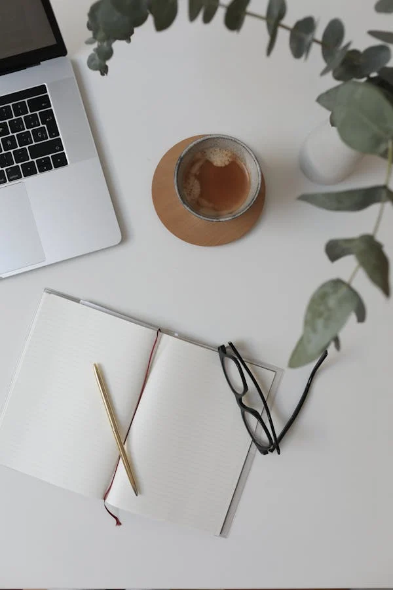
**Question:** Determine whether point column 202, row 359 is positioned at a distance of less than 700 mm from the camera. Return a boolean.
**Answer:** False

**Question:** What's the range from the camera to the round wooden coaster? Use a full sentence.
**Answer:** The distance between the lens and the round wooden coaster is 913 mm.

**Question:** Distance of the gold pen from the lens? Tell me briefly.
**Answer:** The gold pen is at a depth of 903 mm.

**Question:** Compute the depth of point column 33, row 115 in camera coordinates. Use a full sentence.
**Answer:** Point column 33, row 115 has a depth from the camera of 910 mm.

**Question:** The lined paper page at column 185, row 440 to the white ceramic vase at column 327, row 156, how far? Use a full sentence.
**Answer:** Taking depth into account, the lined paper page at column 185, row 440 and the white ceramic vase at column 327, row 156 are 360 mm apart.

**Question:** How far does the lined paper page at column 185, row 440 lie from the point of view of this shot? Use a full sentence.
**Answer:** Seen from the camera, the lined paper page at column 185, row 440 lies at a depth of 912 mm.

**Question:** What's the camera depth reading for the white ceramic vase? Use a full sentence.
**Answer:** The range from the camera to the white ceramic vase is 857 mm.

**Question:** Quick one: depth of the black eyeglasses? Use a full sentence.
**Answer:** Seen from the camera, the black eyeglasses lie at a depth of 906 mm.

